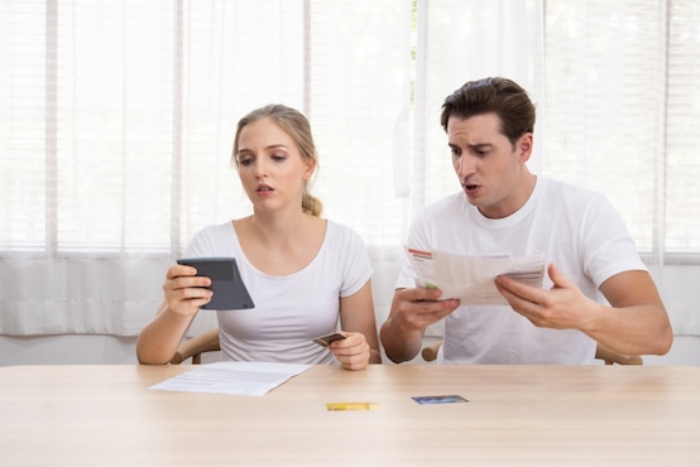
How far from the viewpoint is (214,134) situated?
2986mm

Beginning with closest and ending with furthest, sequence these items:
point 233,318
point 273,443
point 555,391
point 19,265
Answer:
point 273,443, point 555,391, point 233,318, point 19,265

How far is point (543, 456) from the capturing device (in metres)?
1.03

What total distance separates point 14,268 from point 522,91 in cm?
233

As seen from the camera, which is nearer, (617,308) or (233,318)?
(617,308)

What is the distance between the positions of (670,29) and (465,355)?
2.01 metres

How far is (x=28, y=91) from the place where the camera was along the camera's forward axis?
298cm

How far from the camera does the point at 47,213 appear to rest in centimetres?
299

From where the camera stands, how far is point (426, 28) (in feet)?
9.89

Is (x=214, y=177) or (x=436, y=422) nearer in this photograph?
(x=436, y=422)

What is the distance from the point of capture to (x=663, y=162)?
304 cm

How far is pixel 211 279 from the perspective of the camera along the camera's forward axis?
1593 millimetres

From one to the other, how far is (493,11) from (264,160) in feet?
5.08

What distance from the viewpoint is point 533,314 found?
1.51 metres

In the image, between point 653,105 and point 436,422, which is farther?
point 653,105

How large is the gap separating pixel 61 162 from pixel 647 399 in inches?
102

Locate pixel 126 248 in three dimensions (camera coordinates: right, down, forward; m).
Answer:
(-1.01, 0.07, 2.98)

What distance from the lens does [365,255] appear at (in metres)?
2.13

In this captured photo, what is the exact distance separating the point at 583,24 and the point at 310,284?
6.33ft

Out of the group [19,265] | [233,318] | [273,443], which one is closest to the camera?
[273,443]

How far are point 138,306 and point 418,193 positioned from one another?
1.38m

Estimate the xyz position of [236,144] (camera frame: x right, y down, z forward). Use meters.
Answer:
(-0.37, -0.29, 2.12)

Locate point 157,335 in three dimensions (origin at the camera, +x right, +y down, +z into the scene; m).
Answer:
(-0.50, 0.26, 1.71)
